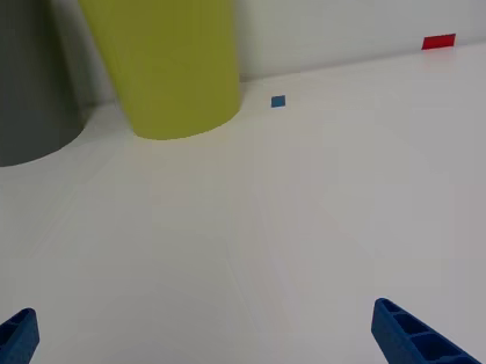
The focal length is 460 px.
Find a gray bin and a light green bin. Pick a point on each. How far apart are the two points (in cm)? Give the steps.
Gray bin: pixel (1, 74), depth ≈ 54.7 cm
Light green bin: pixel (167, 35), depth ≈ 50.8 cm
Difference across the image ≈ 20.7 cm
Depth difference = 54.7 − 50.8 = 3.9 cm
Straight-line distance = √(difference across the image² + depth difference²) = √(20.7² + 3.9²) = 21.1 cm
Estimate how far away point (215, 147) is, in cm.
53.7
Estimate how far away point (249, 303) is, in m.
0.318
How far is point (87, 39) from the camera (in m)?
0.704
